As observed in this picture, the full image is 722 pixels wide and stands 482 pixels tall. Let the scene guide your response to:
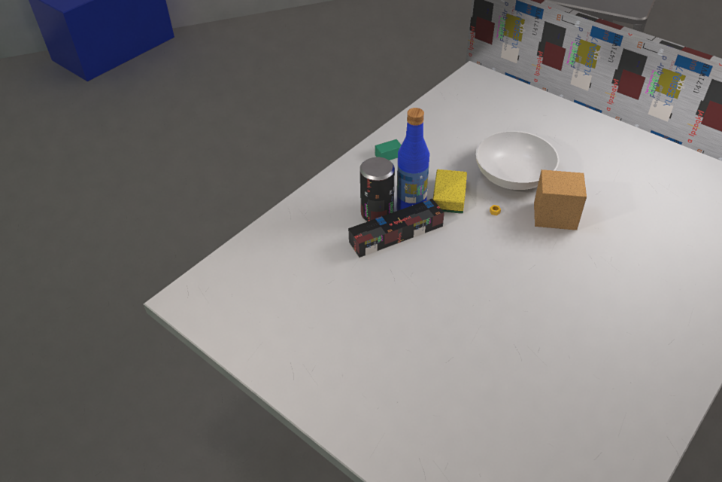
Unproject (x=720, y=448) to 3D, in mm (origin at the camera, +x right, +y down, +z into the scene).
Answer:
(1022, 590, 1943)

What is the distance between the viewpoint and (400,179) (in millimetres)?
1304

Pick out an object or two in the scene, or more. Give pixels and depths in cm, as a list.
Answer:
- block [387,150]: 146.5 cm
- box [559,199]: 127.8 cm

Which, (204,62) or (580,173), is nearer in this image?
(580,173)

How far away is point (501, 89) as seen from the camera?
5.465 ft

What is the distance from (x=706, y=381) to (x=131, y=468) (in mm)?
1527

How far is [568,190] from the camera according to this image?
1.275m

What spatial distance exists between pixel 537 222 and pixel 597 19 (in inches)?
19.61

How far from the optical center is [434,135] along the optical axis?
1.545m

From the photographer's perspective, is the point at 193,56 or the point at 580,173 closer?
the point at 580,173

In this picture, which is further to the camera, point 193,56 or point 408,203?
point 193,56

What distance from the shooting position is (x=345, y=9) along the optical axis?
3.788 metres

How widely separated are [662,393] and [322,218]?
685mm

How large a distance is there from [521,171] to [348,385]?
631mm

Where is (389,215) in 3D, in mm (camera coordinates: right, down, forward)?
(55, -48, 1308)

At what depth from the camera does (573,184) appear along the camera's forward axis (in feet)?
4.221

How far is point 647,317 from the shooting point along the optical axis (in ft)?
3.862

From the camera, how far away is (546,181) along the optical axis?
1294mm
